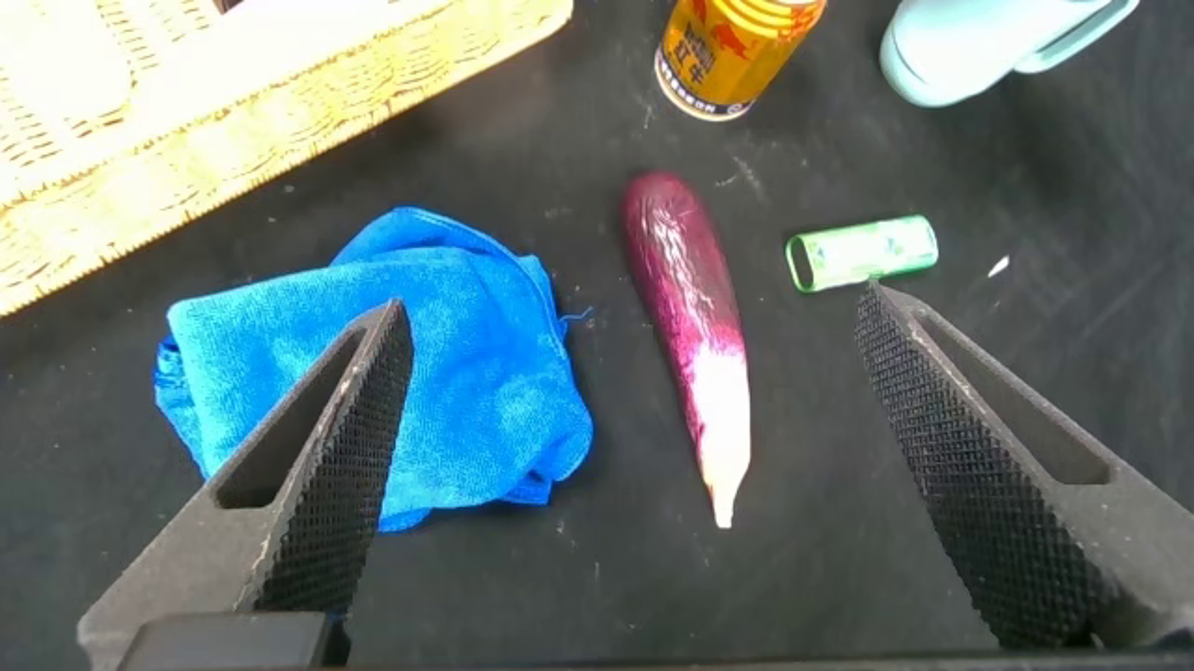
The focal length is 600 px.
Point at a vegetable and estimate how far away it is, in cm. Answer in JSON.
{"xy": [687, 317], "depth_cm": 27.9}
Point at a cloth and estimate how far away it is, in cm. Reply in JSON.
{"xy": [467, 383], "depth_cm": 24.4}
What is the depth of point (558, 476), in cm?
25.3
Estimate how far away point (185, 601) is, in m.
0.06
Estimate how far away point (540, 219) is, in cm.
31.0
